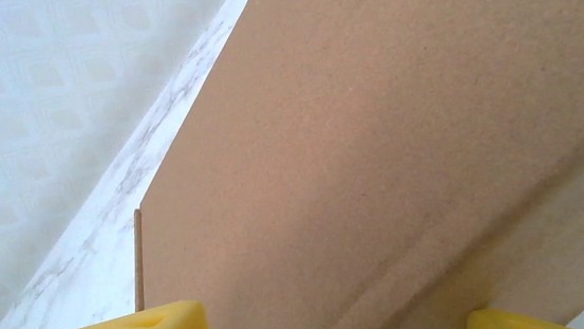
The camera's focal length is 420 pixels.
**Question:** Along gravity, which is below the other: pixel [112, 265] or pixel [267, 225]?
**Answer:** pixel [112, 265]

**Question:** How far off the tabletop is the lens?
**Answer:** 0.155 metres

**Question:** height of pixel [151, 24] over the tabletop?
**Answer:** 0.036 metres

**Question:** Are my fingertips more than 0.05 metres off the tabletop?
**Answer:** yes

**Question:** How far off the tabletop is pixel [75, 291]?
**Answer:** 0.000 metres

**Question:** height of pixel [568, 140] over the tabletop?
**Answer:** 0.091 metres

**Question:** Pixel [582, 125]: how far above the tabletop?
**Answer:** 0.091 metres

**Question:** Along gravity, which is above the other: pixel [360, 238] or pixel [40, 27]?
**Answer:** pixel [40, 27]

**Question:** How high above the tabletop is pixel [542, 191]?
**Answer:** 0.088 metres

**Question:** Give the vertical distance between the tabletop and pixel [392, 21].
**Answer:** 0.089 metres

